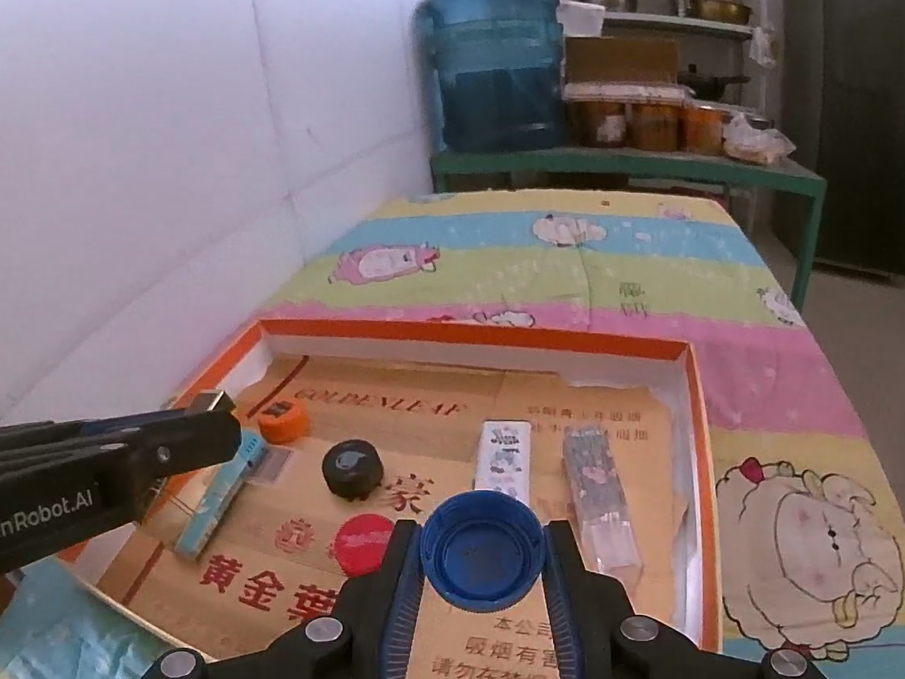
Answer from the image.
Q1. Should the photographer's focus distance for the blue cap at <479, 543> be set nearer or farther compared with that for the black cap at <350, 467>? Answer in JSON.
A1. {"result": "nearer"}

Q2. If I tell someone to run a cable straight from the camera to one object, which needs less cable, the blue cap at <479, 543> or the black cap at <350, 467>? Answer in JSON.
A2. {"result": "the blue cap"}

